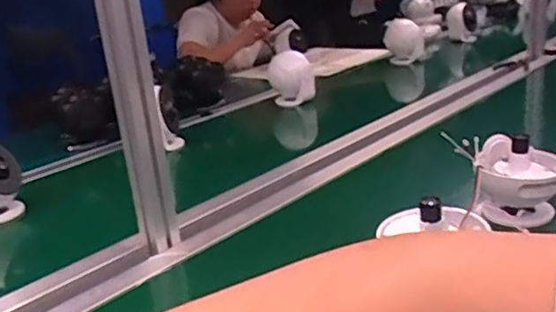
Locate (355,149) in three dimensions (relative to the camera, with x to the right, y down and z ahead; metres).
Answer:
(0.158, -0.013, 1.197)

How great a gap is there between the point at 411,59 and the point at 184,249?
4.247ft

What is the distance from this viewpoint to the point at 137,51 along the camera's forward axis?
0.738 m

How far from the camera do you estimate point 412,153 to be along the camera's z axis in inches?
31.84

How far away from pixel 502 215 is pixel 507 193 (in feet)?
0.101

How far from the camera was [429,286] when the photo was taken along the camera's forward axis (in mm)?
193

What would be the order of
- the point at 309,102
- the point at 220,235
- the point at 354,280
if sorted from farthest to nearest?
the point at 309,102 > the point at 220,235 > the point at 354,280

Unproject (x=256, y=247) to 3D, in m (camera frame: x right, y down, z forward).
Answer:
(-0.032, 0.137, 0.874)

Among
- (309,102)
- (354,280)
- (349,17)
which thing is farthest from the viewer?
(349,17)

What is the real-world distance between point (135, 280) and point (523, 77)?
1.389 metres

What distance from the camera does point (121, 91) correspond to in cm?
75.6

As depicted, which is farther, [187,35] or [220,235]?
[187,35]

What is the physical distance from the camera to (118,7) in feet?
2.346

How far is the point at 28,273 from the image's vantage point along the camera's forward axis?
3.561 ft

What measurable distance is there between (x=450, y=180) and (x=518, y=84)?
107.8cm

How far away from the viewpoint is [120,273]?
76.4cm

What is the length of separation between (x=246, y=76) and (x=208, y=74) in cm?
53.7

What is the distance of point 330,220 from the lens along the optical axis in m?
0.896

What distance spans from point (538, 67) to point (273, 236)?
128.3cm

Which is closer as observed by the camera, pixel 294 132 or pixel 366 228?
pixel 366 228

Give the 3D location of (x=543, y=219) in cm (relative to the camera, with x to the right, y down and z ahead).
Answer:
(36.5, 8.8, 81.2)

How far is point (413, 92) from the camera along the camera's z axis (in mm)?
1893

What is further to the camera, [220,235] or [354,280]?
[220,235]
